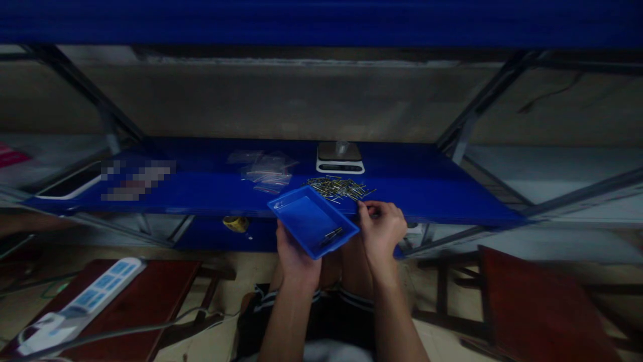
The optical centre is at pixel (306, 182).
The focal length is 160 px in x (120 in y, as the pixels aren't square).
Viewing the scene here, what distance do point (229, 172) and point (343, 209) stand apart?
545 mm

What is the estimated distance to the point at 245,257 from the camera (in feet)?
3.188

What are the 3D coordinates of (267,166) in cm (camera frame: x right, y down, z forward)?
(-11.2, -5.9, 45.6)

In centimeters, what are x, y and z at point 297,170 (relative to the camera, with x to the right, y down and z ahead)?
(-2.7, -4.2, 44.9)

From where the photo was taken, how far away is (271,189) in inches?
15.39

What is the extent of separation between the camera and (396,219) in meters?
0.277

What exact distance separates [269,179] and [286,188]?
0.195 feet

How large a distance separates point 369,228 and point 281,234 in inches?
6.31

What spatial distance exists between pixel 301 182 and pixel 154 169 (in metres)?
0.409

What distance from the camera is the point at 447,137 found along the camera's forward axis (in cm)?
56.4

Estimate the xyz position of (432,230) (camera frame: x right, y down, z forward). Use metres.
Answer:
(0.481, 0.247, 0.614)

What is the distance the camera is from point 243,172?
1.456ft

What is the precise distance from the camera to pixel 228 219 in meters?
0.764

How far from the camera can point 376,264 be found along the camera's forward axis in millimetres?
263

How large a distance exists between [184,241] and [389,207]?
120.5 cm

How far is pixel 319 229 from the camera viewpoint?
0.310 meters

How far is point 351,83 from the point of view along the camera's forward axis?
1.950 feet

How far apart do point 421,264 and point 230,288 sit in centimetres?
98.4
